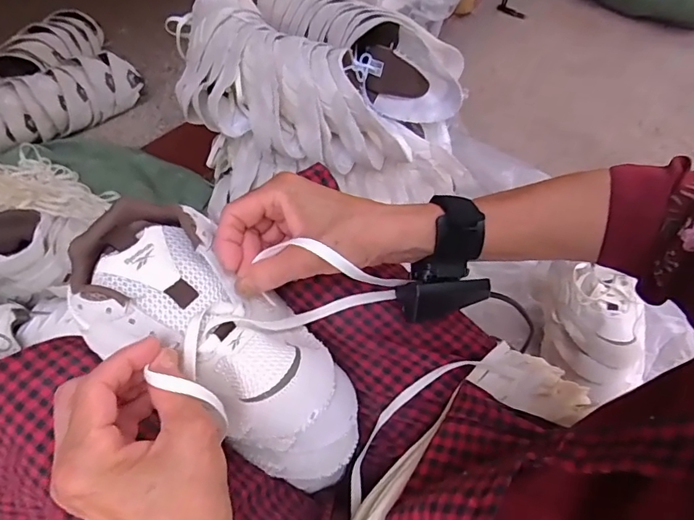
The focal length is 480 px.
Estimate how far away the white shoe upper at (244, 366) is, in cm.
34.6
